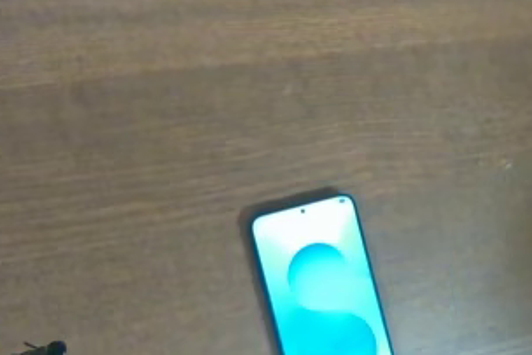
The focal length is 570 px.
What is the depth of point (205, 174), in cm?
37.7
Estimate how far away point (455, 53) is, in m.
0.449
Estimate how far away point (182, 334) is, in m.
0.361
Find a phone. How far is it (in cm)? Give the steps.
Location: (315, 271)
Endpoints: (277, 333), (381, 307)
Apparent span = √((381 - 277)² + (333 - 307)²) = 107 px
True span ≈ 7.3 cm
Depth = focal length · true span / apparent span = 570 · 7.3 / 107 = 38.9 cm
